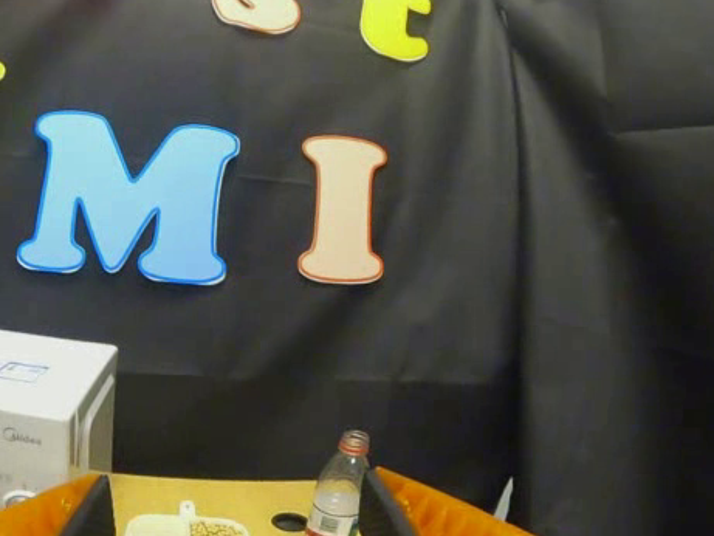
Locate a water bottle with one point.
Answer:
(335, 510)

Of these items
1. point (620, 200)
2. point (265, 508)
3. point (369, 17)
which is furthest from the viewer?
point (369, 17)

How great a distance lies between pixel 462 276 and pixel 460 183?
208mm

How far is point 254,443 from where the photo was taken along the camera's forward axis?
0.800m

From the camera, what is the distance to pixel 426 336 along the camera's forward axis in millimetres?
906

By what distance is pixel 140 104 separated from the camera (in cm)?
74.9

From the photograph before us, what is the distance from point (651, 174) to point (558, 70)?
330 mm

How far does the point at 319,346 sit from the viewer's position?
853 mm

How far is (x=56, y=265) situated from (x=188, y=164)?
29.1 centimetres

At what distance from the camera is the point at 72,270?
69.1cm

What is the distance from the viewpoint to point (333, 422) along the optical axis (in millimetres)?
852

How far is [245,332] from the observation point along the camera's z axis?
0.805 m

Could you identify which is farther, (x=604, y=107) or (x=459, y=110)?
(x=459, y=110)

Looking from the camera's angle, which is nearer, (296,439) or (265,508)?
(265,508)

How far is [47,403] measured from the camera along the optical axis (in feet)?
1.050

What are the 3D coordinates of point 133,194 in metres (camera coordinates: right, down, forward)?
(-0.357, -0.139, 0.741)

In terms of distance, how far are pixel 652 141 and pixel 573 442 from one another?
57.0 cm

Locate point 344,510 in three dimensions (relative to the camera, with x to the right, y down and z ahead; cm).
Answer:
(0.0, 28.3, 46.3)
